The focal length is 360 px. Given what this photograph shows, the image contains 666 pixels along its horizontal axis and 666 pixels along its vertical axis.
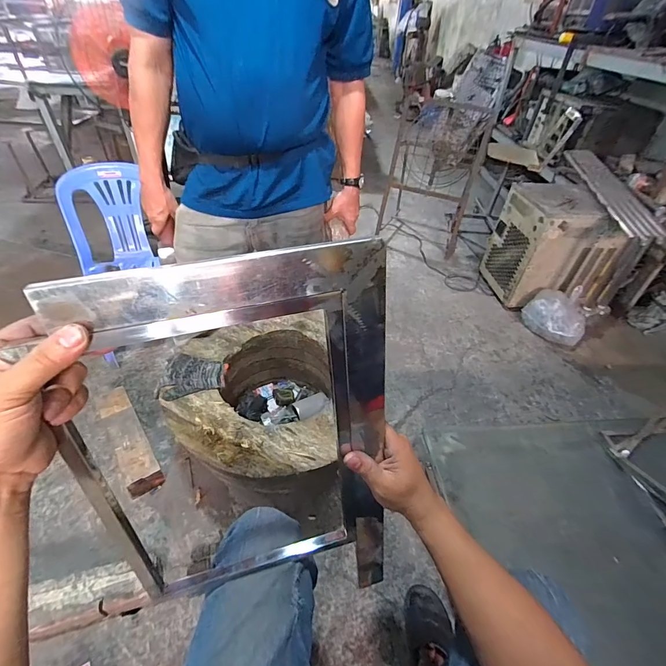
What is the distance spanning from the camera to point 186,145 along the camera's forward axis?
84.8 cm

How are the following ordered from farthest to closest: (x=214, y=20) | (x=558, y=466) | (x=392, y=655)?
1. (x=558, y=466)
2. (x=392, y=655)
3. (x=214, y=20)

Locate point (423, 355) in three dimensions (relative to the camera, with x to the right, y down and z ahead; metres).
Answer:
(0.386, 0.096, 1.553)

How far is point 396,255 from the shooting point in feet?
6.791

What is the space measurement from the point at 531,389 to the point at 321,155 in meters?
1.186

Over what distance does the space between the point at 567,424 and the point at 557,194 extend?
3.417 feet

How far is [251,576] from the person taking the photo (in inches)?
17.68

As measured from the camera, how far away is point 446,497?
0.891 metres

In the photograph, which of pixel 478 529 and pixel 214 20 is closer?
pixel 214 20

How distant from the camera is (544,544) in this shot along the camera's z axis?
0.817 m

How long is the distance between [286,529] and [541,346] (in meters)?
1.492

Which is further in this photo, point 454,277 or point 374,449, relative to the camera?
point 454,277

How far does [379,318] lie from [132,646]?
99.2 cm

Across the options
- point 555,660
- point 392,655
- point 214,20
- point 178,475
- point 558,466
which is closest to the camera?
point 555,660

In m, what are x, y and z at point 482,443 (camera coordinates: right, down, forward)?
(0.413, 0.305, 1.002)

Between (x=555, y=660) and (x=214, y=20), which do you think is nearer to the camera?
(x=555, y=660)

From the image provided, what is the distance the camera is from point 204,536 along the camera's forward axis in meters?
0.993

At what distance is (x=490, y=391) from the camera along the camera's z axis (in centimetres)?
143.2

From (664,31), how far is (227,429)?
8.794 ft

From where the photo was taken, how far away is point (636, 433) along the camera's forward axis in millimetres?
1017

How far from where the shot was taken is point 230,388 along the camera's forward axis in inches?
41.12

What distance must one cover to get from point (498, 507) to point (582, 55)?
2.494 metres

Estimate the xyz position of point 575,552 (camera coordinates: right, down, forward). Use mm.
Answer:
(538, 487, 803)
